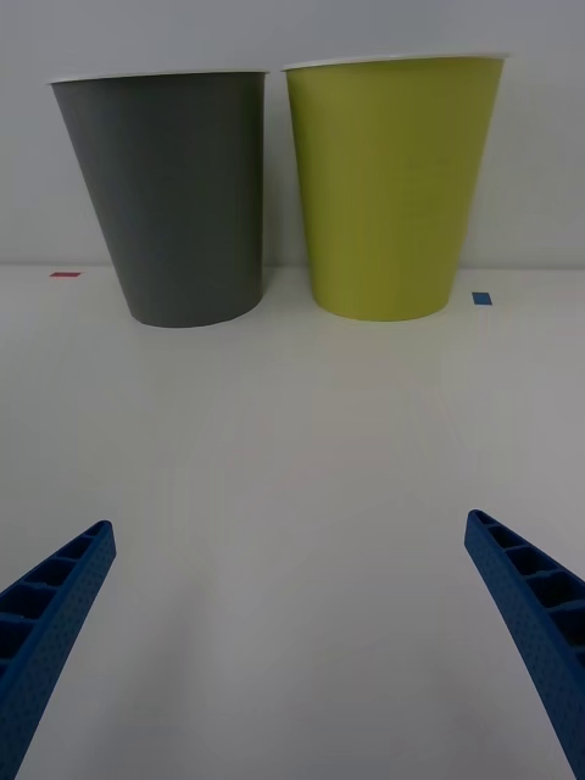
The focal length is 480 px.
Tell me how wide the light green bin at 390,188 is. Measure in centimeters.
16.9cm
